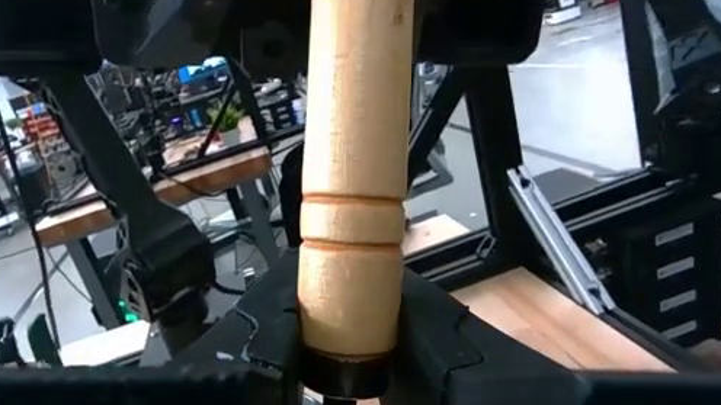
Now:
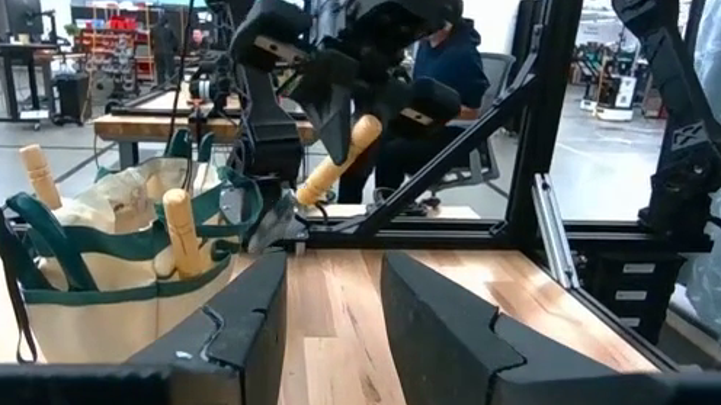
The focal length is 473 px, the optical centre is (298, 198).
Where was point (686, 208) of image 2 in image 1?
[710, 140]
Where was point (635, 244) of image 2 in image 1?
[660, 205]
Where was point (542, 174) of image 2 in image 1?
[516, 168]
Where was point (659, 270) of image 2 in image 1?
[699, 227]
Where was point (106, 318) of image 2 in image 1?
out of view
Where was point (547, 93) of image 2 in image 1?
[484, 68]
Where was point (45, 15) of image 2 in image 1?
out of view
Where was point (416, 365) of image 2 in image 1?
on the gripper
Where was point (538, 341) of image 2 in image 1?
on the gripper
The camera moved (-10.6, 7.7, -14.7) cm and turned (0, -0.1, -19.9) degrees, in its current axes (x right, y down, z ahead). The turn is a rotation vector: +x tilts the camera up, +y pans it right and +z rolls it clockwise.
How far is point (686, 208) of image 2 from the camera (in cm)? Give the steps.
Match in image 1: (710, 140)
Lens distortion: small
With the camera's turn undone = (710, 140) rotated by (0, 0.1, 19.9) degrees = (707, 284)
Parallax in y = 284 - 208 = 76 px
Pixels from centre = 284 - 198 = 86 px
Depth = (focal length * move down - pixels from centre * move ahead) / parallax = (473 * 7.7 - 86 * (-14.7)) / 76 = (3642.1 - (-1264.2)) / 76 = 4906.3 / 76 = 64.6 cm
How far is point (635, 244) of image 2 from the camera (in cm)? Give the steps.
Match in image 1: (660, 205)
Lens distortion: small
With the camera's turn undone = (660, 205) rotated by (0, 0.1, 19.9) degrees = (637, 328)
Parallax in y = 328 - 244 = 84 px
Pixels from centre = 328 - 198 = 130 px
Depth = (focal length * move down - pixels from centre * move ahead) / parallax = (473 * 7.7 - 130 * (-14.7)) / 84 = (3642.1 - (-1911)) / 84 = 5553.1 / 84 = 66.1 cm
